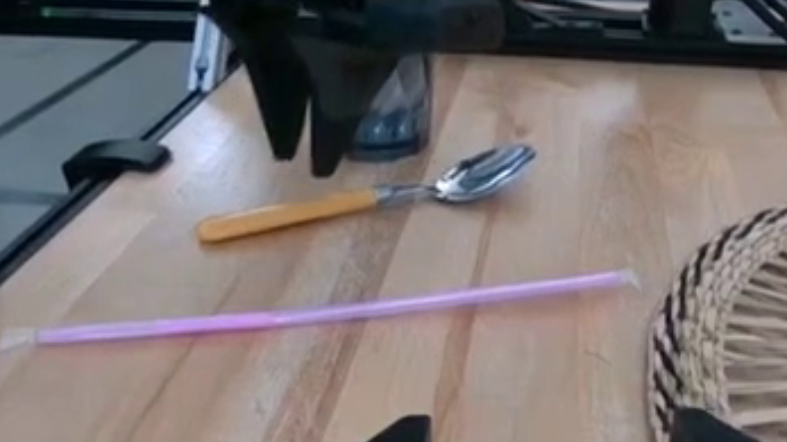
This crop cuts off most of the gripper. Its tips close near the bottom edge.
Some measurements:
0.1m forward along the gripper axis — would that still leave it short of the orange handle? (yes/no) Yes.
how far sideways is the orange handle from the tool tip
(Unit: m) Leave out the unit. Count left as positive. +0.14
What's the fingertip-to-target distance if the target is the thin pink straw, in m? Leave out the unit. 0.26
